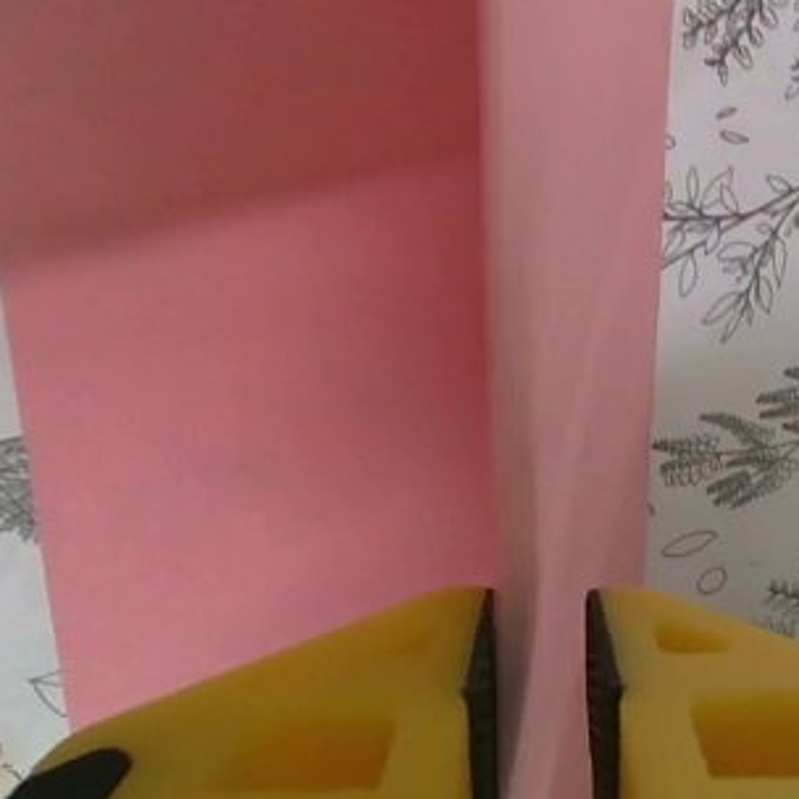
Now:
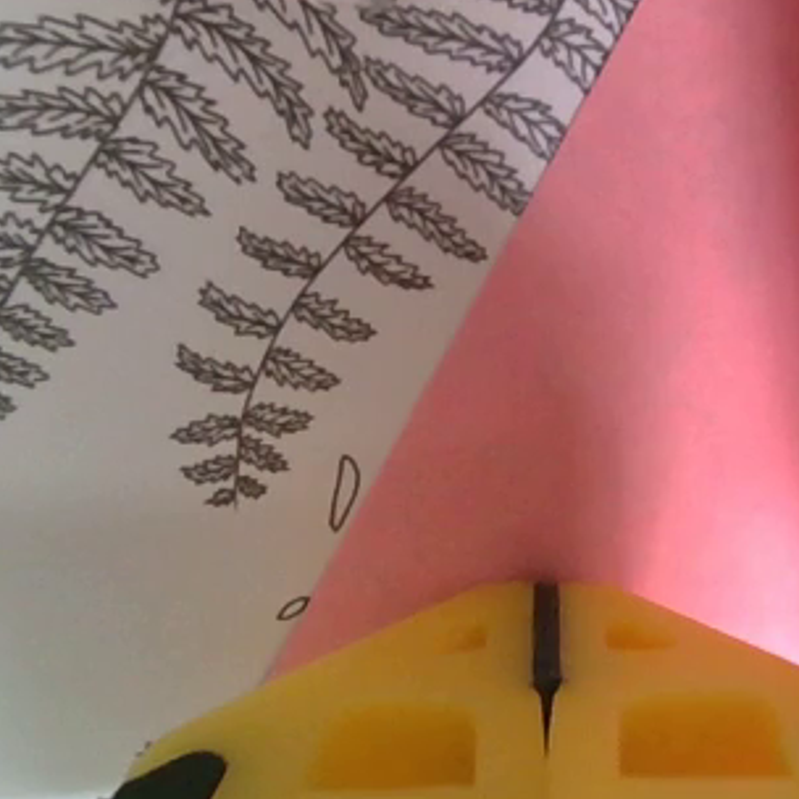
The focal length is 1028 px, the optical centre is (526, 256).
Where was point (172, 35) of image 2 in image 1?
out of view
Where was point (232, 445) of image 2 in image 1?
out of view
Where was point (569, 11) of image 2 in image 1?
out of view
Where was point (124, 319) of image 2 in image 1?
out of view
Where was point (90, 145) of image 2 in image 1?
out of view
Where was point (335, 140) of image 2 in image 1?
out of view
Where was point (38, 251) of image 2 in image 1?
out of view
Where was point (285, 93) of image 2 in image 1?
out of view
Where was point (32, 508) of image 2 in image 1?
out of view
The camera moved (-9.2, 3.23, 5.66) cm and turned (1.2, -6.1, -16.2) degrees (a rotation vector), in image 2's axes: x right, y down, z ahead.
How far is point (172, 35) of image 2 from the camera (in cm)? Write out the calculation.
In image 1: out of view, so can't triangulate
Depth by eye ≈ 6.8 cm
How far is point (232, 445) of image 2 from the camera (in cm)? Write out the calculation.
In image 1: out of view, so can't triangulate
Depth by eye ≈ 8.0 cm
